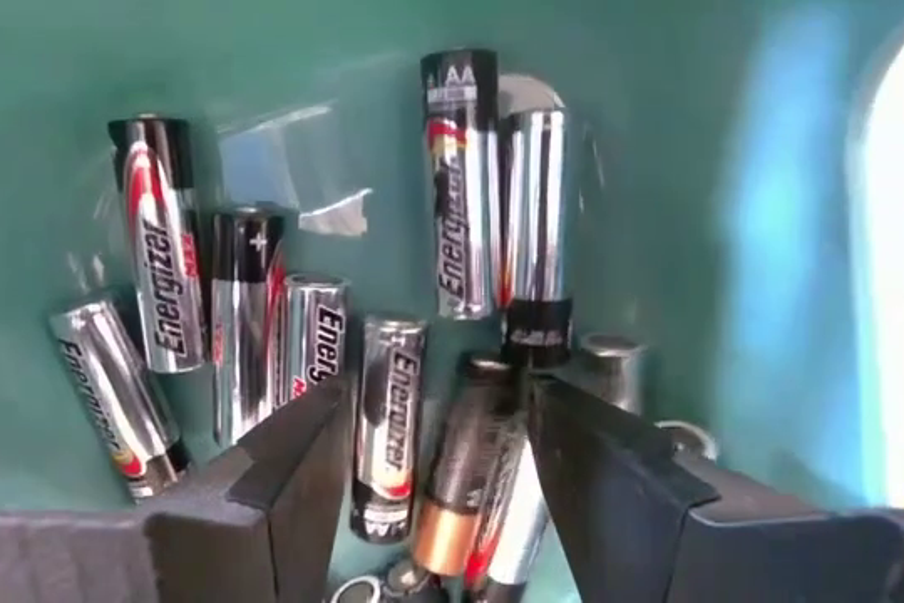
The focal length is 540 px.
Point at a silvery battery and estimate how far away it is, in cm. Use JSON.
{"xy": [457, 69], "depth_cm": 9.2}
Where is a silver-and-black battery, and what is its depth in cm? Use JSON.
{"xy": [250, 226], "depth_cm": 9.8}
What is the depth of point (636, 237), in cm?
10.9
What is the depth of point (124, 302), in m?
0.11
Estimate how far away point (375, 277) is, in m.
0.11
